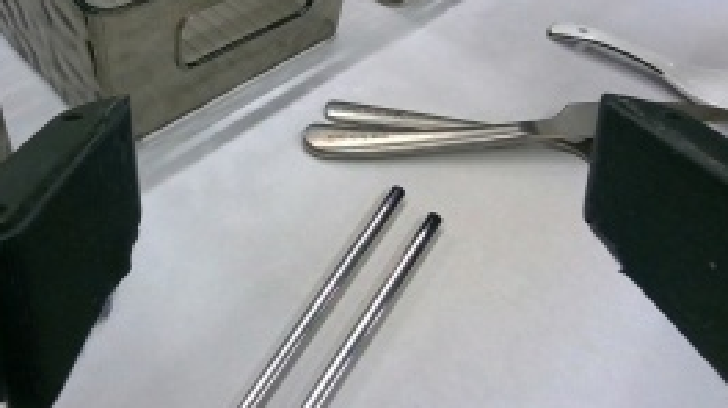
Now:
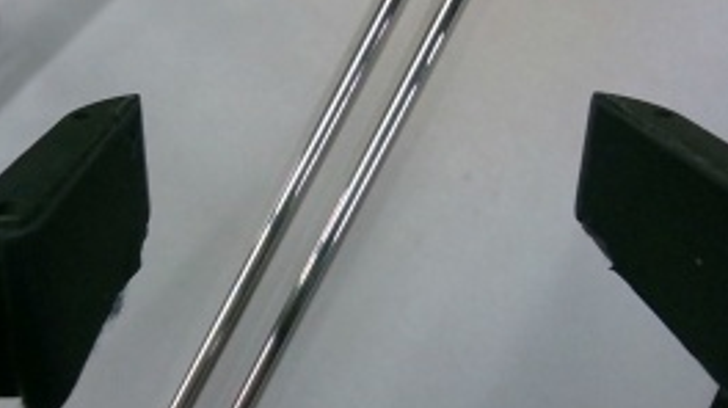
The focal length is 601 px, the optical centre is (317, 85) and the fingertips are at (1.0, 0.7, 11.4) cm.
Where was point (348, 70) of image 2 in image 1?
[319, 296]
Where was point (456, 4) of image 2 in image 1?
[418, 252]
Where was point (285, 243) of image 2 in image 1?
out of view
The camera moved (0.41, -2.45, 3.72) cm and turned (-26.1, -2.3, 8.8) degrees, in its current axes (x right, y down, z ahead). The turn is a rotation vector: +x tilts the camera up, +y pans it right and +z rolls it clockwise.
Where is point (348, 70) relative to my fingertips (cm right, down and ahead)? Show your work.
Match in image 1: (319, 296)
Lens distortion: small
Without the rotation = (319, 296) rotated by (26.1, 2.3, -8.8) degrees = (353, 10)
Shift in y = 10 - 70 = -60 px
Pixels from centre = 10 - 85 = -75 px
Depth = (focal length * move down - pixels from centre * move ahead) / shift = (601 * (-2.45) - (-75) * 3.72) / (-60) = (-1472.45 - (-279)) / (-60) = -1193.45 / (-60) = 19.9 cm
Right of the camera = (x - centre x) * depth / focal length = (348 - 317) * 19.9 / 601 = 1.0 cm
Down from the camera = (y - centre y) * depth / focal length = (70 - 85) * 19.9 / 601 = -0.5 cm
Offset = (right, down, depth) - fingertips = (1.0, -0.5, 19.9) - (1.0, 0.7, 11.4) = (0.0, -1.2, 8.5) cm
Between the fingers? no
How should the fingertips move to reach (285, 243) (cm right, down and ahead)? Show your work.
Match in image 1: out of view, so can't triangulate
Depth ≈ 17.9 cm
Right of the camera = (x - centre x) * depth / focal length = (285 - 317) * 17.9 / 601 = -1.0 cm
Down from the camera = (y - centre y) * depth / focal length = (243 - 85) * 17.9 / 601 = 4.7 cm
Offset = (right, down, depth) - fingertips = (-1.0, 4.7, 17.9) - (1.0, 0.7, 11.4) = (-2.0, 4.0, 6.5) cm
Between the fingers? no
